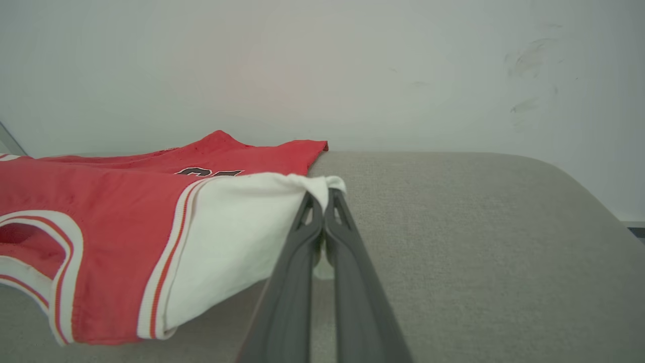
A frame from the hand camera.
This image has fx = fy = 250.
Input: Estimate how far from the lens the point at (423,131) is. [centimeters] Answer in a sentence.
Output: The estimated depth of the point at (423,131) from the camera is 54.0cm.
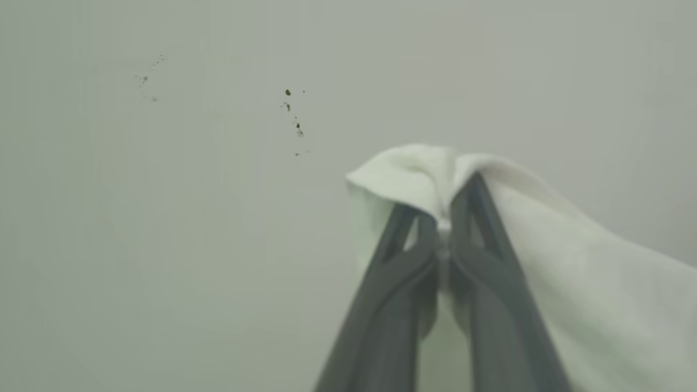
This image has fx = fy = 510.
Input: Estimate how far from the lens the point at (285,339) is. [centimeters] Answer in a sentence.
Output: The estimated depth of the point at (285,339) from the camera is 39.4cm.
